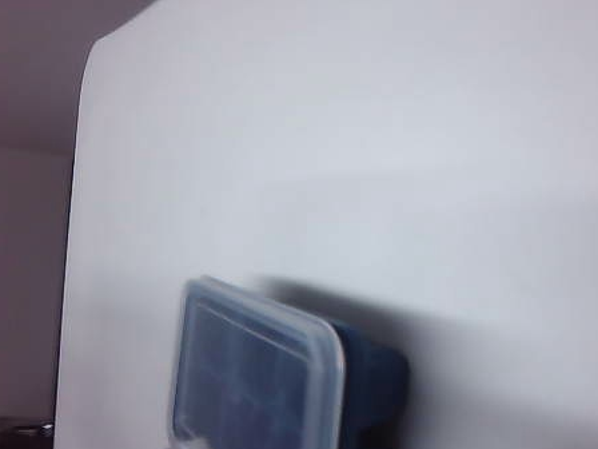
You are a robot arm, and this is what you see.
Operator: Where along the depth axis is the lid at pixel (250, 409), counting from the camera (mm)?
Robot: 206
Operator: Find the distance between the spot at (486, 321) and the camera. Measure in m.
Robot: 0.168
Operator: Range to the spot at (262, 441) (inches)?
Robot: 7.7
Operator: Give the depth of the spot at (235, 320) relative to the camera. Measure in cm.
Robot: 22.3
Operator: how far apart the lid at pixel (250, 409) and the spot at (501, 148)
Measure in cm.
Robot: 11.8
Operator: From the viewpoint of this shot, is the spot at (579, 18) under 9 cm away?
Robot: No.
